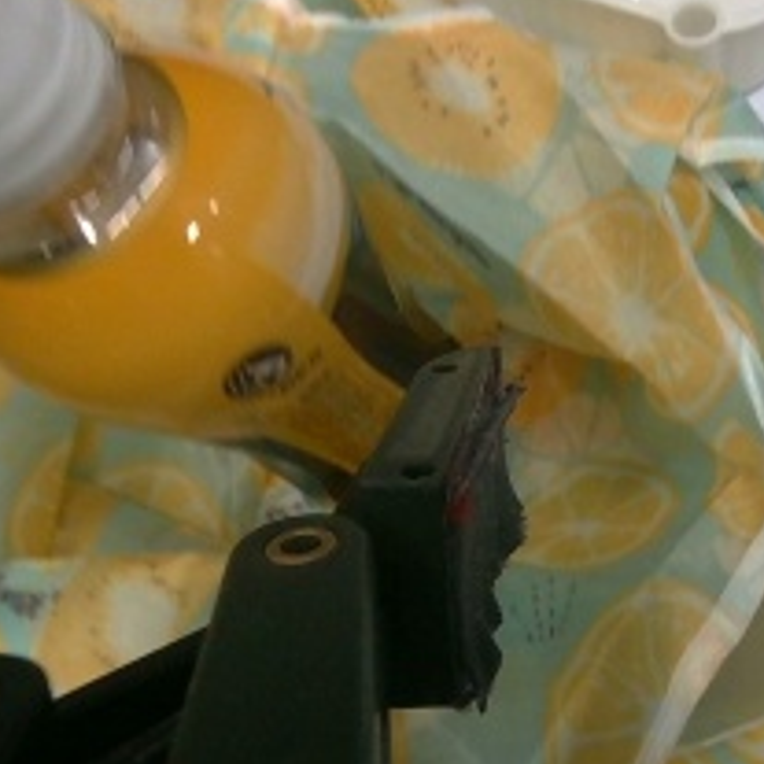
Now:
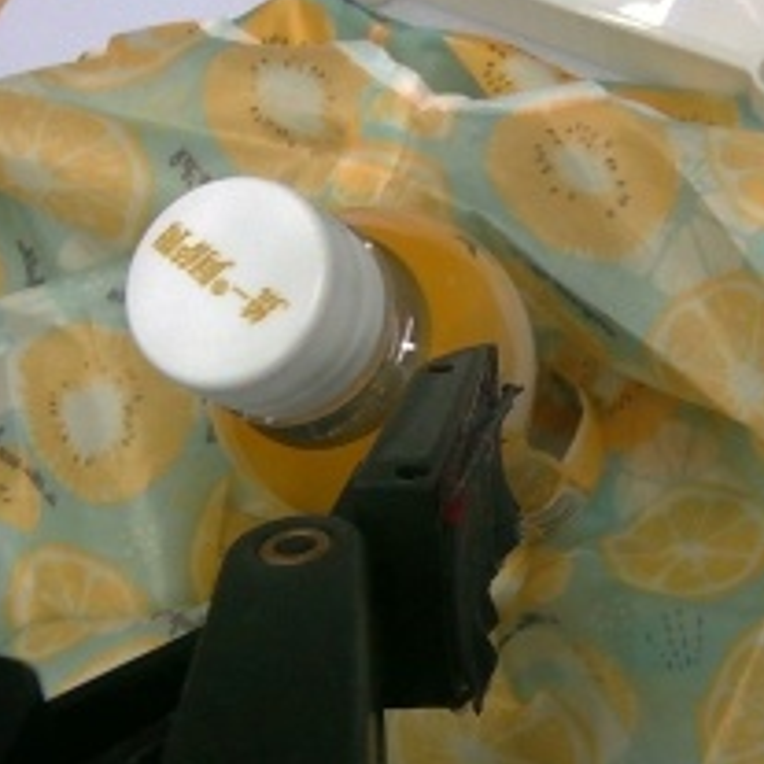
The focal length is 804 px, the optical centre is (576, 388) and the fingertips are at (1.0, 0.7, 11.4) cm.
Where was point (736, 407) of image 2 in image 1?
[620, 344]
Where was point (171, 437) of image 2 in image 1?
out of view
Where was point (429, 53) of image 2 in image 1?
out of view
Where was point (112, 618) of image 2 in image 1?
out of view
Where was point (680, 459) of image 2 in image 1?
[583, 436]
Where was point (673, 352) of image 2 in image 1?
[549, 279]
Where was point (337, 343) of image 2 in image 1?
[2, 98]
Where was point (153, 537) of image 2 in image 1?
out of view
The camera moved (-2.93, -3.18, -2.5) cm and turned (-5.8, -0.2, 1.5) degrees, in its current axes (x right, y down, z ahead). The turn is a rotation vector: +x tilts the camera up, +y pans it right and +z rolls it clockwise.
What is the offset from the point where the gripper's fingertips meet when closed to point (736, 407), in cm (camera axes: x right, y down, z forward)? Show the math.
In image 1: (620, 344)
Lens distortion: small
Corrected for the turn = (620, 344) rotated by (5.8, 0.2, -1.5) degrees = (621, 260)
Disparity in y = 260 - 407 = -147 px
Pixels from centre = 260 - 388 = -128 px
Depth = (focal length × move down - pixels from centre × move ahead) / disparity = (804 × (-3.18) - (-128) × (-2.5)) / (-147) = (-2556.72 - 320) / (-147) = -2876.72 / (-147) = 19.6 cm
Right of the camera = (x - centre x) × depth / focal length = (736 - 576) × 19.6 / 804 = 3.9 cm
Down from the camera = (y - centre y) × depth / focal length = (407 - 388) × 19.6 / 804 = 0.5 cm
From the fingertips = (right, down, depth) - fingertips = (3.9, 0.5, 19.6) - (1.0, 0.7, 11.4) = (2.9, -0.2, 8.2) cm
Between the fingers? no
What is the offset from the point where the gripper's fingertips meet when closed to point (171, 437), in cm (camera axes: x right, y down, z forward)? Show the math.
In image 1: out of view, so can't triangulate
Depth ≈ 21.7 cm
Right of the camera = (x - centre x) × depth / focal length = (171 - 576) × 21.7 / 804 = -10.9 cm
Down from the camera = (y - centre y) × depth / focal length = (437 - 388) × 21.7 / 804 = 1.3 cm
From the fingertips = (right, down, depth) - fingertips = (-10.9, 1.3, 21.7) - (1.0, 0.7, 11.4) = (-11.9, 0.6, 10.3) cm
Between the fingers? no
